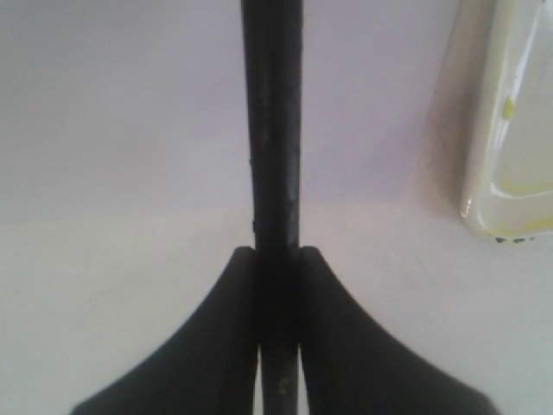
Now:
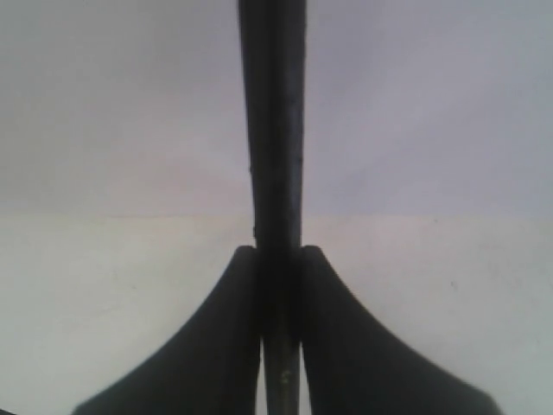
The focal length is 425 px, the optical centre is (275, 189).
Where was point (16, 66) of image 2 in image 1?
out of view
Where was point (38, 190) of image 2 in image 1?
out of view
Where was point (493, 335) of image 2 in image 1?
[386, 306]
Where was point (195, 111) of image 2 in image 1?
[30, 106]
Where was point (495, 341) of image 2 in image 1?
[390, 311]
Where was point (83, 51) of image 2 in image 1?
out of view
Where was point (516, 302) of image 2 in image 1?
[395, 270]
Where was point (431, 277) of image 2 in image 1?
hidden
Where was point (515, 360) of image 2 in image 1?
[417, 330]
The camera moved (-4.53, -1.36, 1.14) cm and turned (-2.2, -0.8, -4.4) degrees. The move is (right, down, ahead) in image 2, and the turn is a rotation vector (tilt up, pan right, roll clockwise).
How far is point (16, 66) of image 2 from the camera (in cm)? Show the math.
In image 1: out of view, so can't triangulate
Estimated depth ~ 10.2 cm
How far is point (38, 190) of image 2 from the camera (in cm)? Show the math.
In image 1: out of view, so can't triangulate
Estimated depth ~ 12.5 cm
